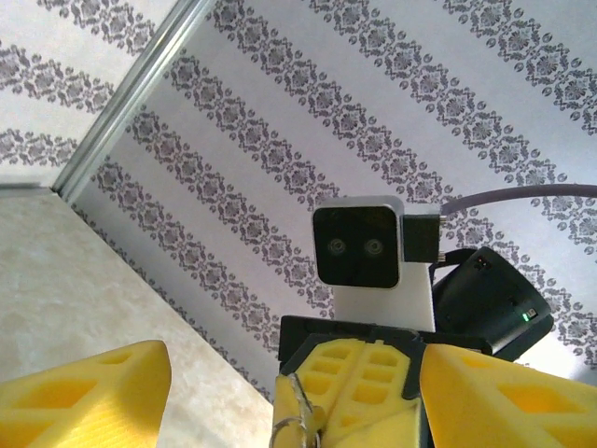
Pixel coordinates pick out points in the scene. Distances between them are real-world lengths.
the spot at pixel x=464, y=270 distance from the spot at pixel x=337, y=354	5.1 inches
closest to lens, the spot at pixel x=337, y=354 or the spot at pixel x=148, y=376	the spot at pixel x=148, y=376
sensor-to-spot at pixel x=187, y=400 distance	21.6 inches
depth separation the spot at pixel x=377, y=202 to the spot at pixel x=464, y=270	2.7 inches
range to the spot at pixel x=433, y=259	6.5 inches
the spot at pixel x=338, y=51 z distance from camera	25.2 inches
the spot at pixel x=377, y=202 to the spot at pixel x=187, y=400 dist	20.0 inches
